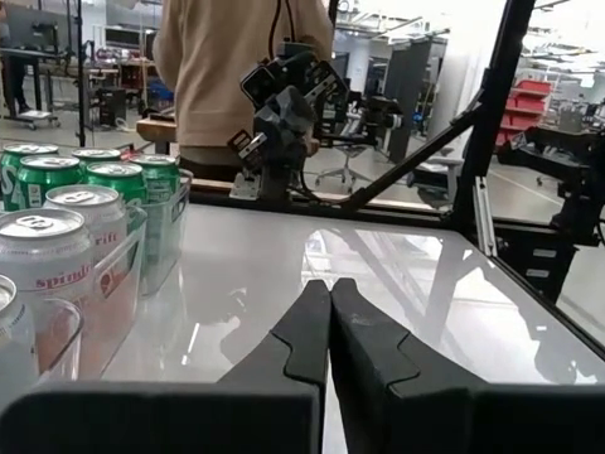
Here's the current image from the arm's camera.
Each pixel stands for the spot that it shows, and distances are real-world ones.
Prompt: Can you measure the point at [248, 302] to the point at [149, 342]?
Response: 11.9 cm

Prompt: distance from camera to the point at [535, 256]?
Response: 84.9 cm

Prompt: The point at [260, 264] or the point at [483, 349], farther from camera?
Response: The point at [260, 264]

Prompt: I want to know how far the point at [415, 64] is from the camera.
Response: 346.5 cm

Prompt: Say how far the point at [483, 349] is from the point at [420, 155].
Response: 43.7 cm

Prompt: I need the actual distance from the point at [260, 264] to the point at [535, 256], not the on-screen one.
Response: 61.6 cm

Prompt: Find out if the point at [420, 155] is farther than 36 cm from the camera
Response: Yes

